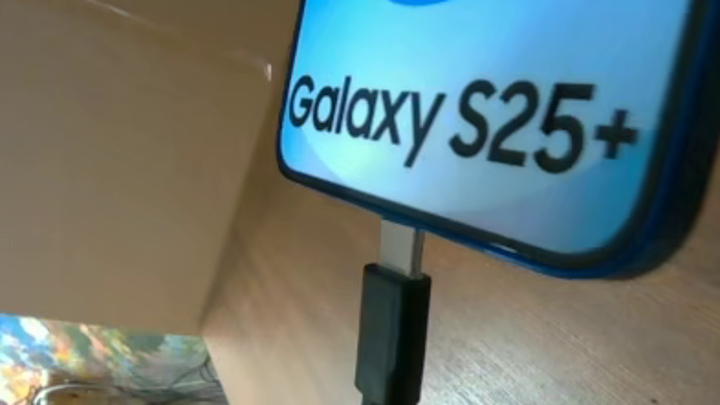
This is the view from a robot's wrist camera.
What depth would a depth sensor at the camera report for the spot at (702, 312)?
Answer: 25.8 centimeters.
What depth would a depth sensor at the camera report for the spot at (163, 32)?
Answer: 73.4 centimeters.
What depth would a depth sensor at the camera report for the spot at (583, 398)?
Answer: 30.1 centimeters.
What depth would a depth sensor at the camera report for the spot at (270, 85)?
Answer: 80.3 centimeters.
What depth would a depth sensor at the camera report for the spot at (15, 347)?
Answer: 256.0 centimeters.
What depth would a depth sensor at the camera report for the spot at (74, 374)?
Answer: 267.3 centimeters.
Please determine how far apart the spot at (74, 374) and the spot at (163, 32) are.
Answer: 240.2 centimeters.
